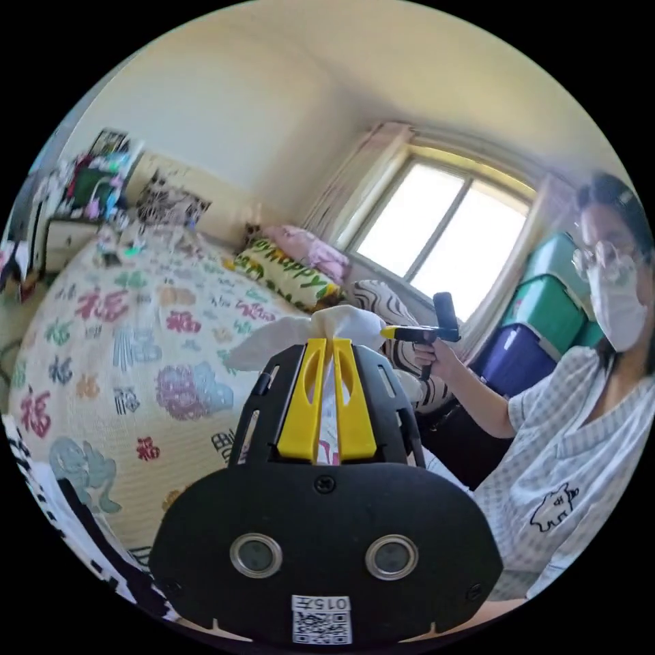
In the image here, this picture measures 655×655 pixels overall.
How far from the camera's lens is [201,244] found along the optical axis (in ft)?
4.143

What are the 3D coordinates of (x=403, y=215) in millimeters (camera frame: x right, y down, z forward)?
(865, -1432, 1967)

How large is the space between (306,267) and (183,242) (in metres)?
1.054

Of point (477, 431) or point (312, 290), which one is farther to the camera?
point (312, 290)

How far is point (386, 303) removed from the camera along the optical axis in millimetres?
1365

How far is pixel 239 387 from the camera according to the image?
0.499 metres

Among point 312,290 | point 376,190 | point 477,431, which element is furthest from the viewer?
point 376,190

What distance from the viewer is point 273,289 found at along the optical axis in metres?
1.518

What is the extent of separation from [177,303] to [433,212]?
8.131 feet

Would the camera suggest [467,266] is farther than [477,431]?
Yes

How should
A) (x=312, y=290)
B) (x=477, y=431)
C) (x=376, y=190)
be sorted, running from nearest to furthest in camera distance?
(x=477, y=431) → (x=312, y=290) → (x=376, y=190)

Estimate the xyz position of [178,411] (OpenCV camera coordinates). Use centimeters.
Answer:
(-34.2, 17.0, 32.5)

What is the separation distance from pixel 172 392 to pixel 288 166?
272.7cm

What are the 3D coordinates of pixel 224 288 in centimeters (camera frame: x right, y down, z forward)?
(-62.7, -26.7, 100.2)

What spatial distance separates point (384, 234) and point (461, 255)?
942 mm

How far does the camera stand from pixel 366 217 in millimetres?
2166

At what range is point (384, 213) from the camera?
2.106 m

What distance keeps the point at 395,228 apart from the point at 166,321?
7.727 feet

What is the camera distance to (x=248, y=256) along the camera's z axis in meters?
1.589

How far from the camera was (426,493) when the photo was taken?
0.041 m

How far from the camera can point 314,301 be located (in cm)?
144.0

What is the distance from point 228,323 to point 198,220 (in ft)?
5.111

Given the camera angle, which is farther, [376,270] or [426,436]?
[376,270]
